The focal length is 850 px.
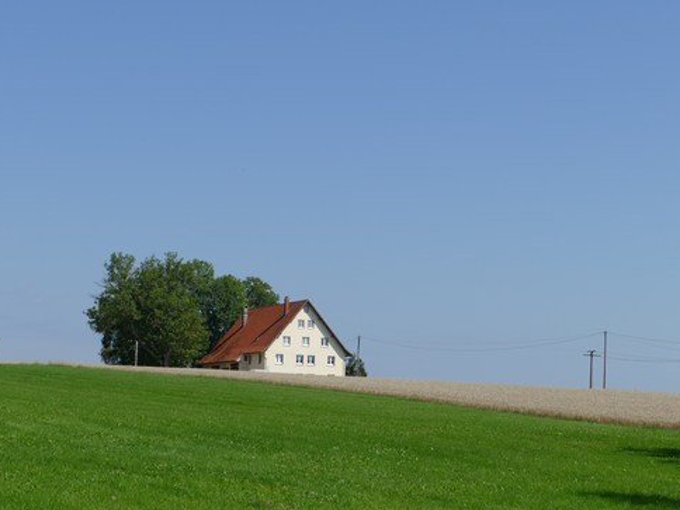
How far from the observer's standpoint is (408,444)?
27.1 m

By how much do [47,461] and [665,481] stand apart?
1526 centimetres

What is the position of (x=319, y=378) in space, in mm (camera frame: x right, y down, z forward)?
(-1827, 11102, 76208)

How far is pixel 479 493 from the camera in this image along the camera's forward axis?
18.3 m

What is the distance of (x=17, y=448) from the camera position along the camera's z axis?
2013cm

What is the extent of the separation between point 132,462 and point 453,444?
39.6 feet

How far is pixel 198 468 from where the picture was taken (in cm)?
1926

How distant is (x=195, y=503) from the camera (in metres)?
15.4

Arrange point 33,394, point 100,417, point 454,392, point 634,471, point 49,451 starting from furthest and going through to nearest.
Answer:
point 454,392, point 33,394, point 100,417, point 634,471, point 49,451

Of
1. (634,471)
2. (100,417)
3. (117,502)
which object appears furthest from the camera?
(100,417)

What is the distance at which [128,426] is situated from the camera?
27192 mm

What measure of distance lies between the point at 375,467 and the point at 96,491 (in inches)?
314

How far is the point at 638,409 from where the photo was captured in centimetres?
5738

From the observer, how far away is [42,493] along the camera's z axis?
14961 millimetres

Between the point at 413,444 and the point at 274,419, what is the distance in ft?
25.4

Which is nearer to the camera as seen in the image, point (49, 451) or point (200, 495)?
point (200, 495)

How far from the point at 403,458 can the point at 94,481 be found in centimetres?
968

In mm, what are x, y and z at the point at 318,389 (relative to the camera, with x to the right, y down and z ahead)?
(-1596, 9897, 62302)

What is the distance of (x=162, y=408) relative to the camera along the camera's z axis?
118 ft

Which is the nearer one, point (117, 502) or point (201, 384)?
point (117, 502)

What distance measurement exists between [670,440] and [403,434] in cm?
1254

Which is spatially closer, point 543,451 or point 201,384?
point 543,451

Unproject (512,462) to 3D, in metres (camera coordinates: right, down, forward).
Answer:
(4.84, 5.85, 23.92)
